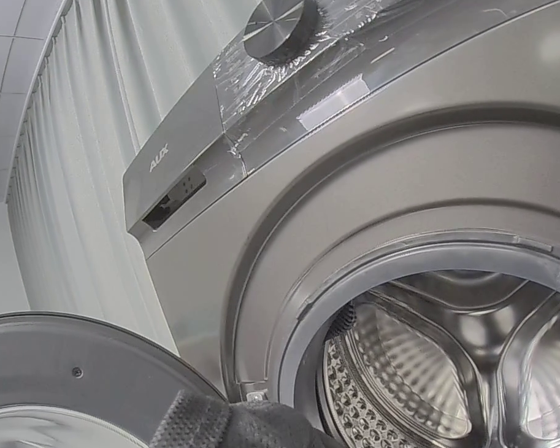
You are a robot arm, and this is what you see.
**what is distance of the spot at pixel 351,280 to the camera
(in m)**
0.215

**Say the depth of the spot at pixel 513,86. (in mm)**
144

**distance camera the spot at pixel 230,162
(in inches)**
10.6

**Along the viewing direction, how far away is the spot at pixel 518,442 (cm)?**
35.1

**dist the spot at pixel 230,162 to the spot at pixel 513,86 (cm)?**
20.5

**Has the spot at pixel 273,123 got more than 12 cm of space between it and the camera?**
Yep

